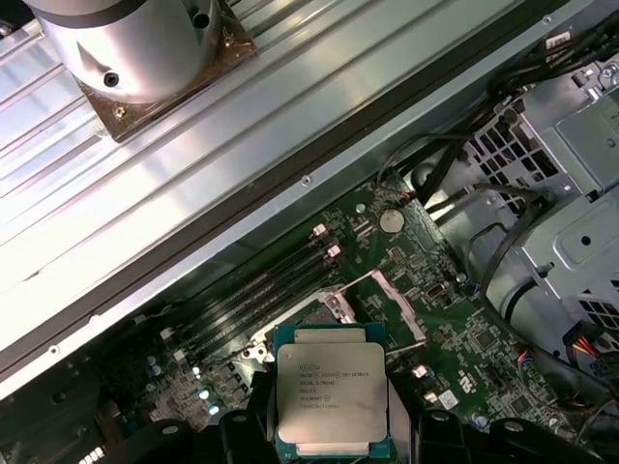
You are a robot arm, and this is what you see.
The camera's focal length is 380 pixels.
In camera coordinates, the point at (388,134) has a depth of eighteen centimetres.
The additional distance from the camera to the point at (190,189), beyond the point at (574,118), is ten centimetres.
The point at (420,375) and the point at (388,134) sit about twenty centimetres from each other.
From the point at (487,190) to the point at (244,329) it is twenty-four centimetres.
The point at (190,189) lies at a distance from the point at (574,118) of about thirty centimetres.
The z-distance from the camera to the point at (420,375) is twenty-nine centimetres.
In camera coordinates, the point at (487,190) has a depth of thirty-three centimetres.
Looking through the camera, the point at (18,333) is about thirty-four centimetres away.
